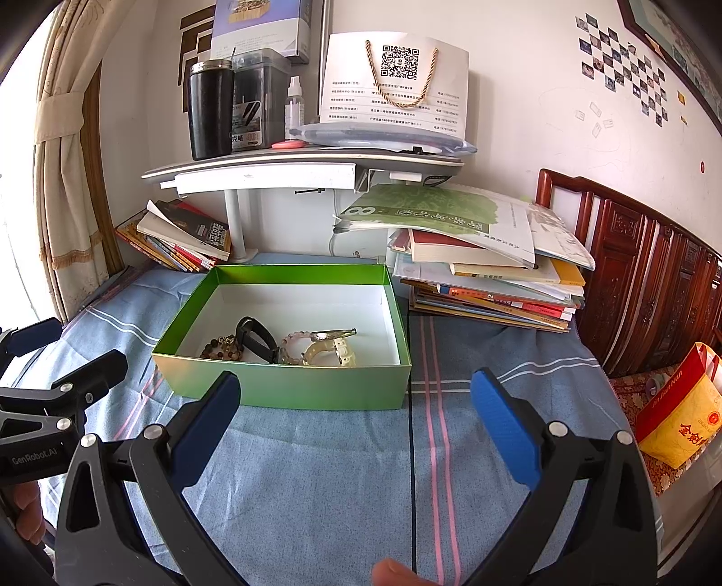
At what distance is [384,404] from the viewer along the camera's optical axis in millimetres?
276

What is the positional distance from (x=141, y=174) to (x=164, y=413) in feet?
2.057

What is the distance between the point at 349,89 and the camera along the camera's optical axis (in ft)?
1.166

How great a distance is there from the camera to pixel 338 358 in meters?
0.340

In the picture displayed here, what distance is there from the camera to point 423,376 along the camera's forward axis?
0.322 metres

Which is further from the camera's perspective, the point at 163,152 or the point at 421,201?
the point at 163,152

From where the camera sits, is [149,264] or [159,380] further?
[149,264]

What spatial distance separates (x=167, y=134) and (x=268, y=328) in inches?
23.13

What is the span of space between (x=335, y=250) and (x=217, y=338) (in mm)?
361

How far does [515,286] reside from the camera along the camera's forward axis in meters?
0.351

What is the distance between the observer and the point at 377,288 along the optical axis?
0.432 metres

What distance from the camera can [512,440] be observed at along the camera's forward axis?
7.0 cm

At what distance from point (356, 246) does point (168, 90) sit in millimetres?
653

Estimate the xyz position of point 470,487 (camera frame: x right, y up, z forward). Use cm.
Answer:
(10.7, -18.3, 19.7)

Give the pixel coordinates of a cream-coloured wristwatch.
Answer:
(332, 345)

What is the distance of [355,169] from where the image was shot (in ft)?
0.885

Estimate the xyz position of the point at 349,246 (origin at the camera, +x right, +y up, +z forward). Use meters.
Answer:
(-0.017, 0.107, 0.636)

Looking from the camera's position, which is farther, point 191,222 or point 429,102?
point 191,222
